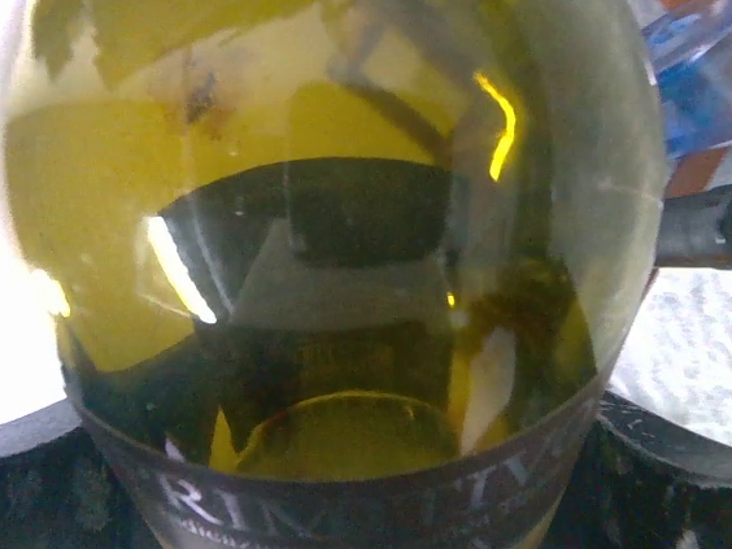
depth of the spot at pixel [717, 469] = 2.4 in
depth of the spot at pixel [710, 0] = 11.0 in
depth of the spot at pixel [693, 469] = 2.4 in
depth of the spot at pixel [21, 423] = 3.4 in
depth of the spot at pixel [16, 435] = 3.2 in
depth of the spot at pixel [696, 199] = 7.8 in
